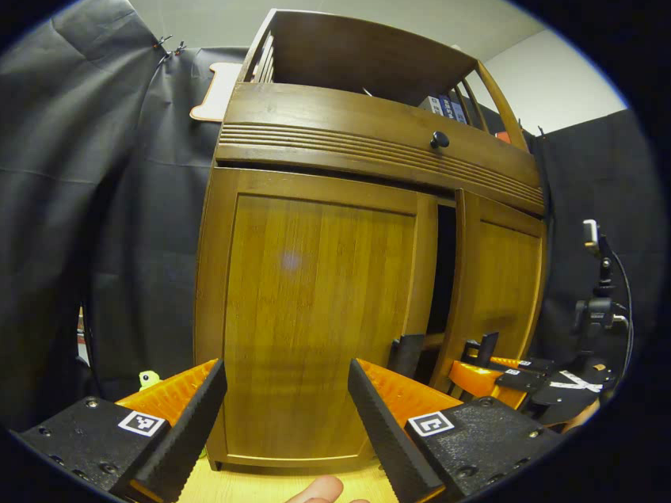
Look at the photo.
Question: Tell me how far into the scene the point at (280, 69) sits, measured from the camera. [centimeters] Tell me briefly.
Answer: Close to 57.6cm.

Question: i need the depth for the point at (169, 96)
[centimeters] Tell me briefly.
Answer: Maybe 55.9cm.

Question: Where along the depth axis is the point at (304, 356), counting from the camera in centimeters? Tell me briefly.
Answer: Estimated at 23.1cm.

